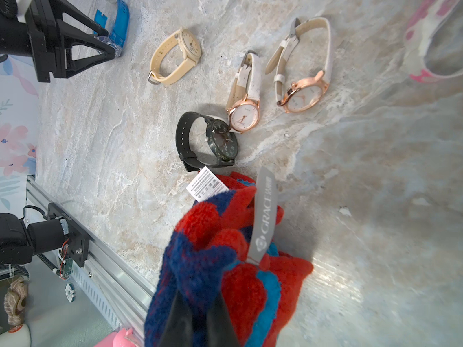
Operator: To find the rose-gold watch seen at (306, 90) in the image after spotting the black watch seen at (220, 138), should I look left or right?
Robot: right
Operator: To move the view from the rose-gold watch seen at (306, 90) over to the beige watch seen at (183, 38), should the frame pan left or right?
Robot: left
